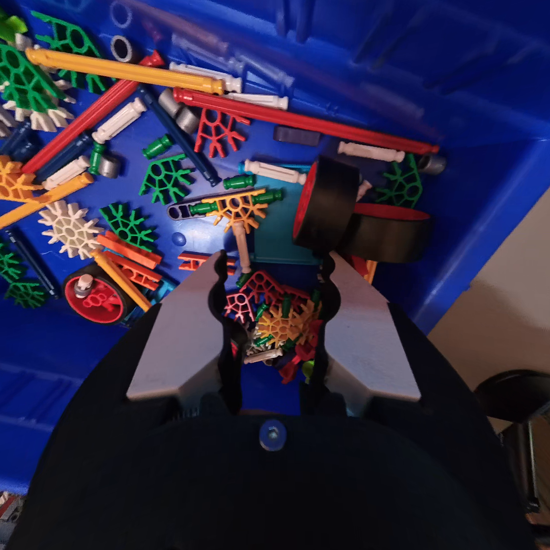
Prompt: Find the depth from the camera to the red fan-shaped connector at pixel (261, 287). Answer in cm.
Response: 16.0cm.

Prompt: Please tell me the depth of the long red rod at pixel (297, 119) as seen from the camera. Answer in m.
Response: 0.110m.

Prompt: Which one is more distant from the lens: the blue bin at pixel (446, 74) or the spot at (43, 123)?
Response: The spot at (43, 123).

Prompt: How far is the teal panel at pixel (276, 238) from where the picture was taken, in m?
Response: 0.146m.

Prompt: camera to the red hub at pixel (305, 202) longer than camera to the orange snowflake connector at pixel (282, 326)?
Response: Nope.

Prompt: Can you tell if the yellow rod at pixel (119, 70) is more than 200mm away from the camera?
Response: Nope.

